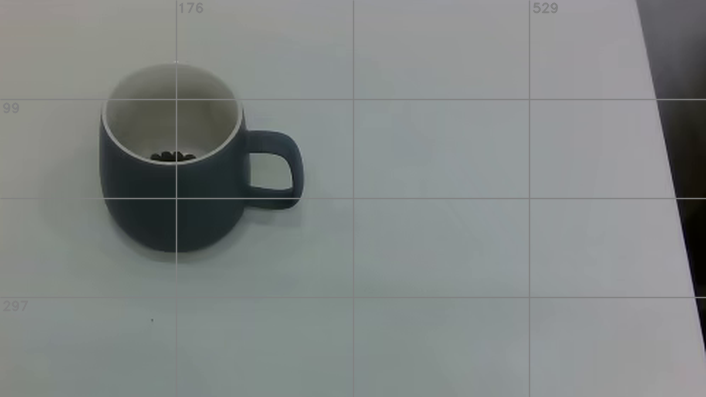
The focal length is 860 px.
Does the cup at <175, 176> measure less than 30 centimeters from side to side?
yes
